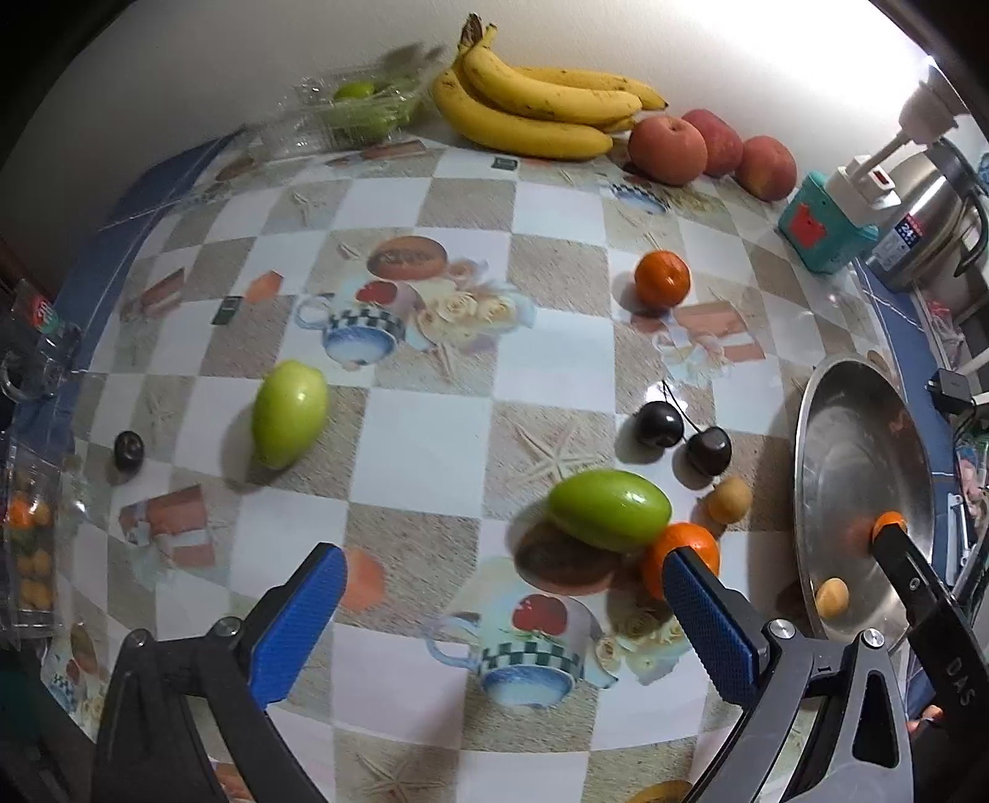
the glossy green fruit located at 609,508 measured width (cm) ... 3.5
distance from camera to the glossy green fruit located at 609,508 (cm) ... 15.3
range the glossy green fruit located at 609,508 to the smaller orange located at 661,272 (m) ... 0.145
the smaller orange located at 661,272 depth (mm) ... 198
